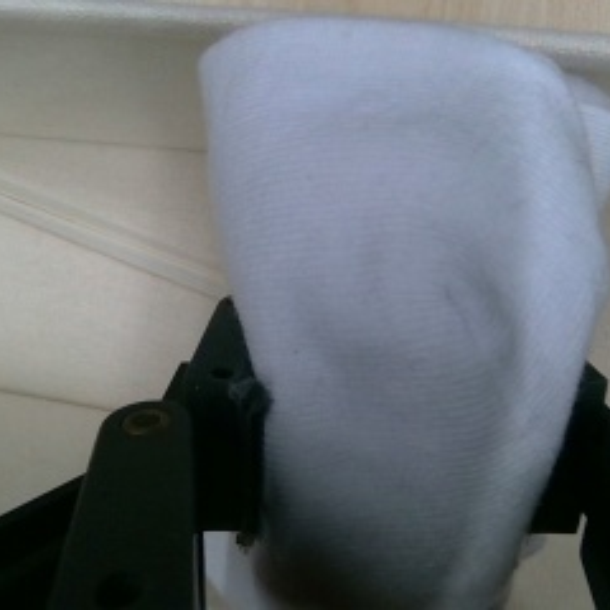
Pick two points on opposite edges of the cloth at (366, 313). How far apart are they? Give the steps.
Real span ≈ 5.0 cm
Endpoints: (240, 313), (596, 313)
Span in the image = 596 − 240 = 356 px
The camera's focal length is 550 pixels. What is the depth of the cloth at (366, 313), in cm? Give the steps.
Depth = focal length × real span / span in the image = 550 × 5.0 / 356 = 7.7 cm
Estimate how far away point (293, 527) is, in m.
0.079
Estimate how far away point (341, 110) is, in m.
0.077
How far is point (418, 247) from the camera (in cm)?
7.6
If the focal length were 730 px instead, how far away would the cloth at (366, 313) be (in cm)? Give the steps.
Depth = focal length × real span / span in the image = 730 × 5.0 / 356 = 10.3 cm
